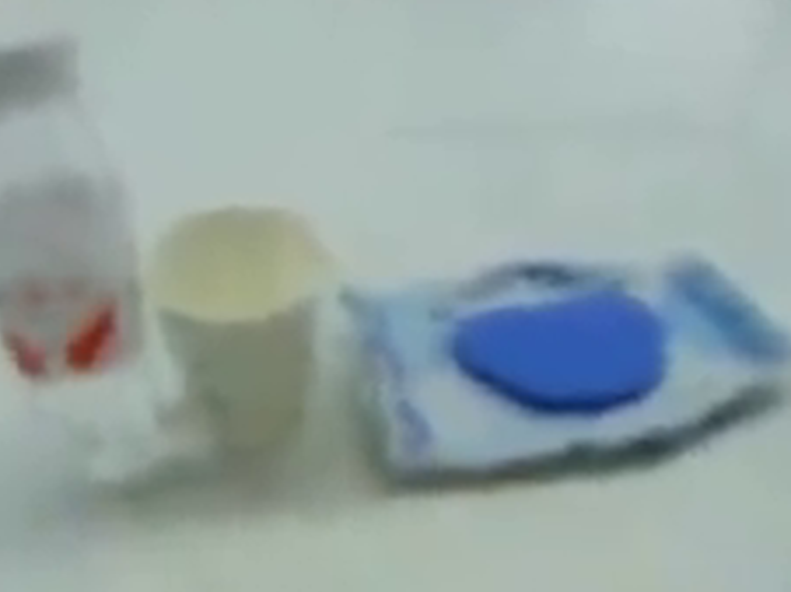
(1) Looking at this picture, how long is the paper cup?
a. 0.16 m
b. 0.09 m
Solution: b. 0.09 m
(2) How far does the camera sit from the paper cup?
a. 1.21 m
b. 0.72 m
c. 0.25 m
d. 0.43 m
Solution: c. 0.25 m
